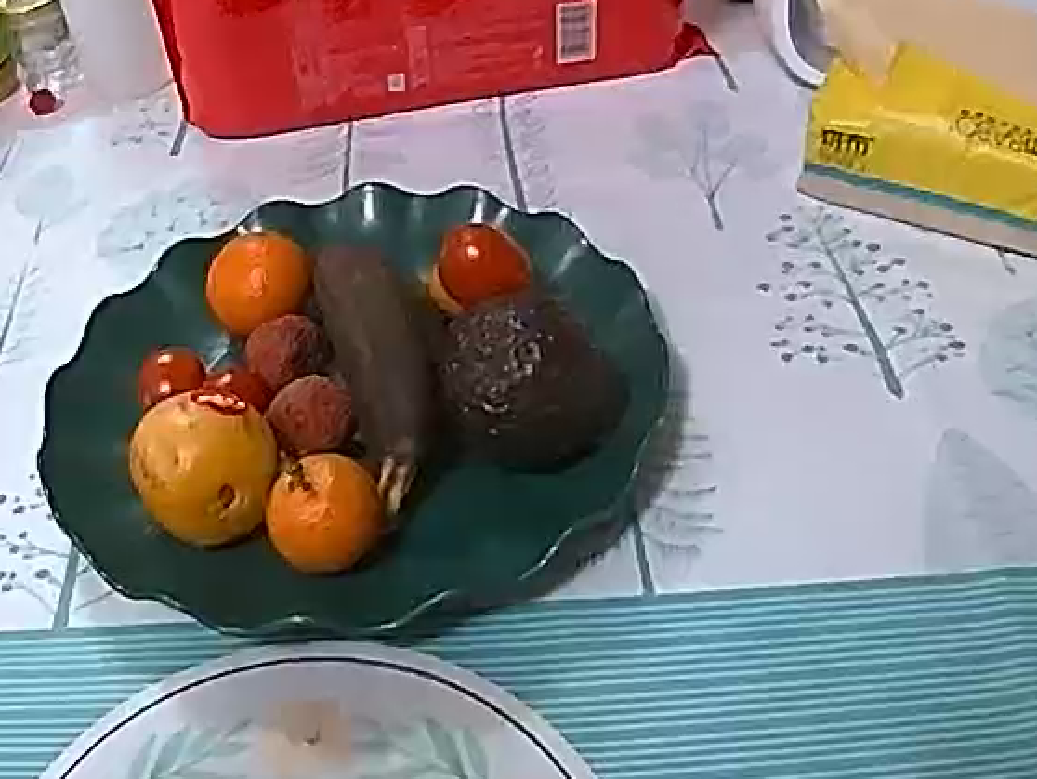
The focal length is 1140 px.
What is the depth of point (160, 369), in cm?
43.9
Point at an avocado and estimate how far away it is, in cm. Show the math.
Pixel: (528, 393)
Endpoints: (464, 312), (580, 455)
Span in the image = √((580 - 464)² + (455 - 312)²) = 184 px
Actual span ≈ 6.3 cm
Depth = focal length · actual span / span in the image = 1140 · 6.3 / 184 = 39.0 cm
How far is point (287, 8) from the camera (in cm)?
52.1
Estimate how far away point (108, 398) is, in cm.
44.5
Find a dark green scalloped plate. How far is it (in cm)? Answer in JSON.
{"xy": [476, 536], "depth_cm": 39.4}
